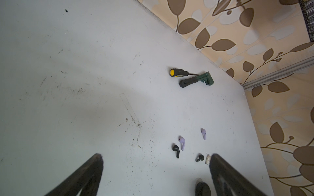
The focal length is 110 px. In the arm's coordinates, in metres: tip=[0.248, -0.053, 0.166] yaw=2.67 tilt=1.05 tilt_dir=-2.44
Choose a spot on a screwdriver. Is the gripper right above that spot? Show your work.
Screwdriver: pixel (178, 72)
Going straight down, the gripper lands at: (110, 158)
Offset right in the picture ≈ 0.177 m
Offset up in the picture ≈ 0.242 m
Picture right, in the arm's axes = (cos(yaw), sin(yaw)) = (cos(2.67), sin(2.67)) = (-0.891, 0.454)
Picture up, in the arm's axes = (-sin(yaw), cos(yaw)) = (-0.454, -0.891)
Move = offset right × picture right + offset up × picture up = 0.177 × (-0.891, 0.454) + 0.242 × (-0.454, -0.891) = (-0.268, -0.135) m
Target = tip + move = (0.248, -0.053) + (-0.268, -0.135) = (-0.020, -0.188) m
Length of the move = √((-0.268)² + (-0.135)²) = 0.300 m
Lined up (within 0.02 m)? 0.300 ≥ 0.02, so no
